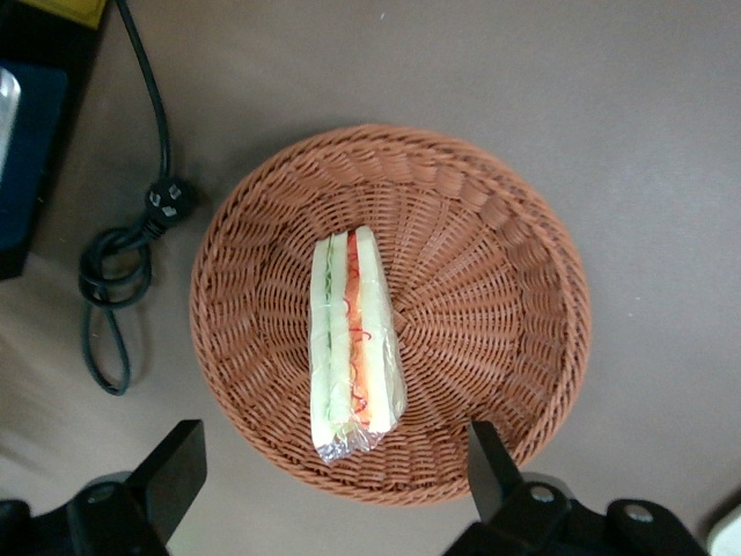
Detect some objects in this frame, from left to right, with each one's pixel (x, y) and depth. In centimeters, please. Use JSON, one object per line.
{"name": "black power cord", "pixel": [169, 200], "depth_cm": 36.1}
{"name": "wrapped sandwich", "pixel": [358, 393], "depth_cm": 27.7}
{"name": "brown wicker basket", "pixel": [489, 289], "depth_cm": 34.9}

